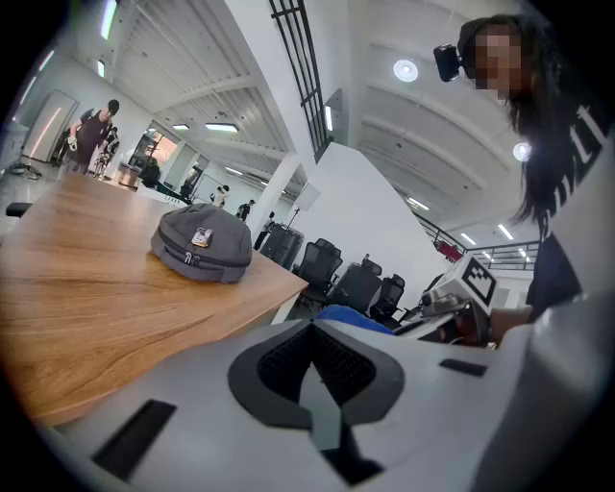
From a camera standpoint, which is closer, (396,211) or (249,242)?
(249,242)

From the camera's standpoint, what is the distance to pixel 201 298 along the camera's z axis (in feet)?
0.818

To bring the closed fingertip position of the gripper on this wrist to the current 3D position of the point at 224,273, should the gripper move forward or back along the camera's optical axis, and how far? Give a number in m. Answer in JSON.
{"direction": "forward", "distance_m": 0.234}

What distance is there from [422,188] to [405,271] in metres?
3.932

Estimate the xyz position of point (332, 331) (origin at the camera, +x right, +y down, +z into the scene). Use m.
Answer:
(0.015, 0.056, 0.088)

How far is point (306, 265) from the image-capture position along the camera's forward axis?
2230mm

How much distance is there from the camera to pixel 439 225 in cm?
469.5

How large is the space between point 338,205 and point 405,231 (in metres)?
1.608

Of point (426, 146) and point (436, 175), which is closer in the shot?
point (426, 146)

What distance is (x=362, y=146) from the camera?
4.400 m

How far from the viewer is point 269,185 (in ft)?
8.375

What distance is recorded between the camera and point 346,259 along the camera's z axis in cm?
297.2

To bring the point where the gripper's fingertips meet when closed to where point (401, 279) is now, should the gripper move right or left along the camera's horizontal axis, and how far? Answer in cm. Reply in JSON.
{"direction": "right", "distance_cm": 163.4}

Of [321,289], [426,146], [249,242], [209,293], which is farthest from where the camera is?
[426,146]

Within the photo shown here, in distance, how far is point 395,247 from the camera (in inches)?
112.33

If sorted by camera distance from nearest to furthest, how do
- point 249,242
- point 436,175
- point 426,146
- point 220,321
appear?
point 220,321 < point 249,242 < point 426,146 < point 436,175

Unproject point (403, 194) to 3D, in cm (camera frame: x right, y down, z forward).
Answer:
(367.4, -209.0, 497.8)

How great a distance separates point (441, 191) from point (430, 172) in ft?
3.182

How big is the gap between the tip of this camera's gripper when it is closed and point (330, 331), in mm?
23

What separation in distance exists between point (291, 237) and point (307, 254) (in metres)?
0.496

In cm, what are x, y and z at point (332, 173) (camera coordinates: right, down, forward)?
(55.3, -178.6, 325.4)

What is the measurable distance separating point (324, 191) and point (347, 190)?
530 millimetres

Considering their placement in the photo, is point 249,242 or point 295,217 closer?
point 249,242

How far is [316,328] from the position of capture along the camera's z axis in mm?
97

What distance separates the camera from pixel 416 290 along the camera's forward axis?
8.867 feet

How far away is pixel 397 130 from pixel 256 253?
5111 millimetres

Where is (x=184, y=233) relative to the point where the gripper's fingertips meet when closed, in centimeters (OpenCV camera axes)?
(-32.9, -8.8, 19.5)
